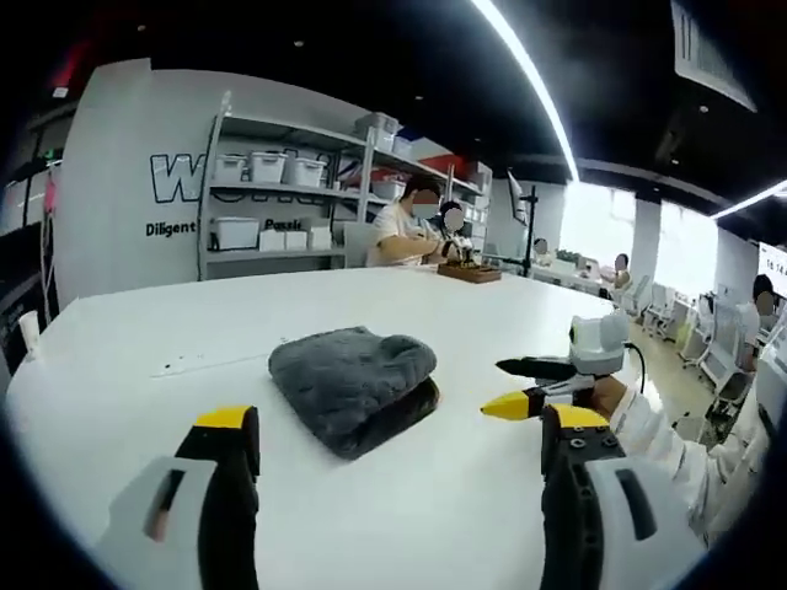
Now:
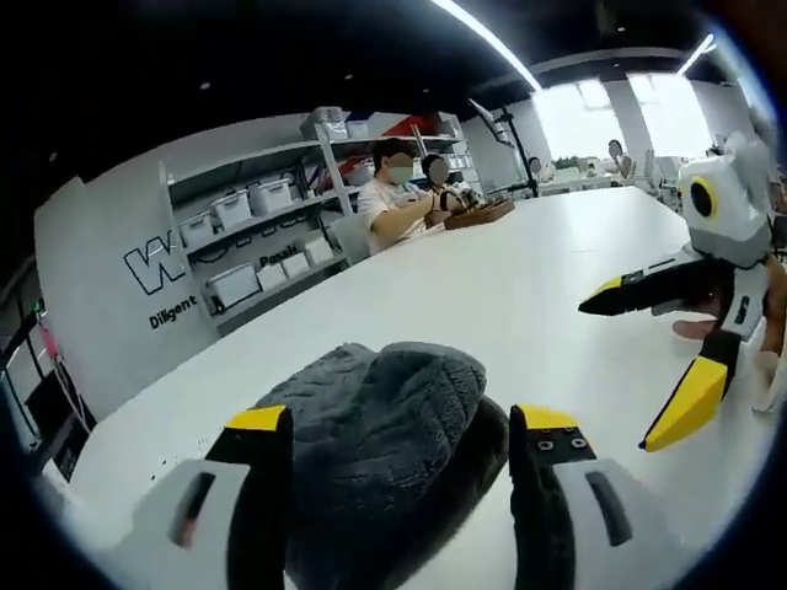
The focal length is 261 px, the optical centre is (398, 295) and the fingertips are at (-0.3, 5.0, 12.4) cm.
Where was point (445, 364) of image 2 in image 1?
[424, 351]
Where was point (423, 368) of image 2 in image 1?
[414, 348]
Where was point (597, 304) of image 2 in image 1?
[506, 366]
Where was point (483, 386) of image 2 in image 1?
[433, 370]
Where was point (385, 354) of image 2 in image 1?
[395, 336]
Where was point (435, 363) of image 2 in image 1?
[420, 348]
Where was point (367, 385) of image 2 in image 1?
[379, 349]
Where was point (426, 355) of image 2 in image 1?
[416, 344]
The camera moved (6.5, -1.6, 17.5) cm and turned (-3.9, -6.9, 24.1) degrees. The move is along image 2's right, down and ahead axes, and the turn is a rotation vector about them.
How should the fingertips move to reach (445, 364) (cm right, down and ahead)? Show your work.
Match in image 1: (424, 351)
Lens distortion: small
With the camera's turn undone = (424, 351) rotated by (3.9, 6.9, -24.1) degrees = (472, 312)
Parallax in y = 312 − 364 = -52 px
Pixels from centre = 312 − 295 = 17 px
Depth = (focal length × move down − pixels from centre × move ahead) / parallax = (261 × (-1.6) − 17 × 17.5) / (-52) = (-417.6 − 297.5) / (-52) = -715.1 / (-52) = 13.8 cm
Right of the camera ≈ 2.6 cm
Down from the camera ≈ 3.8 cm
Offset = (right, down, depth) − fingertips = (2.6, 3.8, 13.8) − (-0.3, 5.0, 12.4) = (2.9, -1.2, 1.4) cm
If I closed now, would that point be between the fingertips? maybe
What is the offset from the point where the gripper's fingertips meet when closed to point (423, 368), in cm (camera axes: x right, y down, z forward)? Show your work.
Match in image 1: (414, 348)
Lens distortion: small
With the camera's turn undone = (414, 348) rotated by (3.9, 6.9, -24.1) degrees = (462, 313)
Parallax in y = 313 − 368 = -55 px
Pixels from centre = 313 − 295 = 18 px
Depth = (focal length × move down − pixels from centre × move ahead) / parallax = (261 × (-1.6) − 18 × 17.5) / (-55) = (-417.6 − 315) / (-55) = -732.6 / (-55) = 13.3 cm
Right of the camera = (x − centre x) × depth / focal length = (423 − 398) × 13.3 / 261 = 1.3 cm
Down from the camera = (y − centre y) × depth / focal length = (368 − 295) × 13.3 / 261 = 3.7 cm
Offset = (right, down, depth) − fingertips = (1.3, 3.7, 13.3) − (-0.3, 5.0, 12.4) = (1.6, -1.3, 0.9) cm
If I closed now, would that point be between the fingertips? maybe
